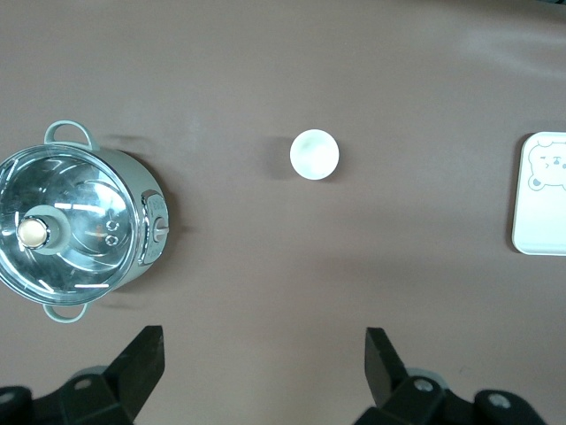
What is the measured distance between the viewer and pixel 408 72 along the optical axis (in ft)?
1.98

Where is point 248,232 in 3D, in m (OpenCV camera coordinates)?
(-0.068, 0.030, 0.636)

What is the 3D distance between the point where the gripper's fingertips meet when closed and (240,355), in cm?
54.5

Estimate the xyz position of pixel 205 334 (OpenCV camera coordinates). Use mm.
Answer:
(-154, 227, 658)

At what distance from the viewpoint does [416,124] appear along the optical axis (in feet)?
2.01

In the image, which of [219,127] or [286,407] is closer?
[219,127]

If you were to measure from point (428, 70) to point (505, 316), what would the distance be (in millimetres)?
481

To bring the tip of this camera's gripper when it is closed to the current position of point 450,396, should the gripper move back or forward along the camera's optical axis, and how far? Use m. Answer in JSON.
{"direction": "back", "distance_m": 0.059}

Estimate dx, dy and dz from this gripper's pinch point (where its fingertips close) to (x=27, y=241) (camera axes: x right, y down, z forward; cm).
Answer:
(-33.6, -2.9, 29.1)

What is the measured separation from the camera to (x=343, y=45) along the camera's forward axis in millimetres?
599

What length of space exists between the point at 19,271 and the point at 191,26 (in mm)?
492

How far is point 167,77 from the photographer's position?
0.61 meters

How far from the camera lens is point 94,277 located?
1.890 ft

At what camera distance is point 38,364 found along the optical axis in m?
0.67

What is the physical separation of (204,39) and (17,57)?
1.100 feet

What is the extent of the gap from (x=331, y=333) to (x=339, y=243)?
0.576 ft

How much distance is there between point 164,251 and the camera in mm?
642

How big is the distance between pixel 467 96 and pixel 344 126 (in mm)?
225

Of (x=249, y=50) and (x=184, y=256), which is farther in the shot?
(x=184, y=256)

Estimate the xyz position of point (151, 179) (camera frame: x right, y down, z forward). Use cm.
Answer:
(-23.3, -6.4, 59.5)

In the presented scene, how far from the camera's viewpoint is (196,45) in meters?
0.60

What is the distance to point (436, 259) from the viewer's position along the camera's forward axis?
2.095ft

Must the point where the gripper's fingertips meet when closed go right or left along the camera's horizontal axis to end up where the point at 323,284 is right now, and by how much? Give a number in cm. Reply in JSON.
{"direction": "right", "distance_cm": 8.1}

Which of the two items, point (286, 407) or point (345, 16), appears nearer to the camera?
point (345, 16)

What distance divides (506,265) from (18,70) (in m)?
0.96
